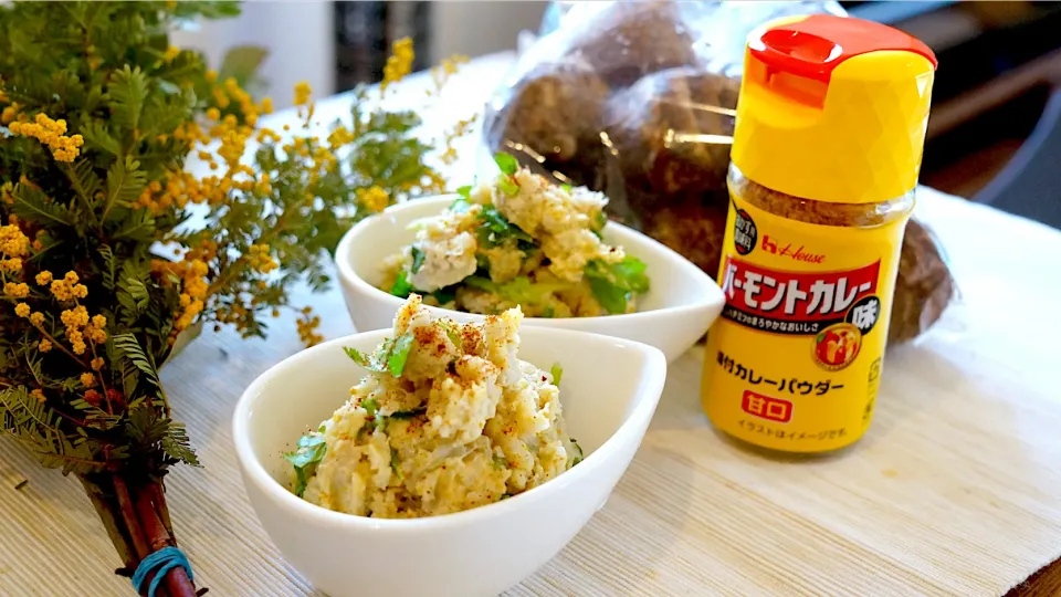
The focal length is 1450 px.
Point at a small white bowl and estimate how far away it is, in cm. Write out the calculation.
Position in the image: (650, 324)
Endpoints: (335, 254), (720, 307)
Apparent size = sqrt((720 - 335)**2 + (307 - 254)**2) = 389 px
Real size ~ 10.6 cm
Distance = focal length * real size / apparent size = 1450 * 10.6 / 389 = 39.5 cm
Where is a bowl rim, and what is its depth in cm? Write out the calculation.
Position in the image: (463, 516)
Endpoints: (241, 467), (652, 414)
Apparent size = sqrt((652 - 241)**2 + (467 - 414)**2) = 414 px
Real size ~ 8.9 cm
Distance = focal length * real size / apparent size = 1450 * 8.9 / 414 = 31.2 cm
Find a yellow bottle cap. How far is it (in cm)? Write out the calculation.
Position in the image: (833, 110)
Endpoints: (738, 112), (928, 105)
Apparent size = sqrt((928 - 738)**2 + (112 - 105)**2) = 190 px
Real size ~ 4.6 cm
Distance = focal length * real size / apparent size = 1450 * 4.6 / 190 = 35.1 cm
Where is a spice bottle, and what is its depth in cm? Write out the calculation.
Position in the image: (815, 230)
Endpoints: (778, 449), (848, 18)
Apparent size = sqrt((848 - 778)**2 + (449 - 18)**2) = 437 px
Real size ~ 10.9 cm
Distance = focal length * real size / apparent size = 1450 * 10.9 / 437 = 36.2 cm
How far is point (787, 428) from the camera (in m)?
0.38
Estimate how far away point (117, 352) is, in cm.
34.9
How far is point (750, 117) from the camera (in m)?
0.36
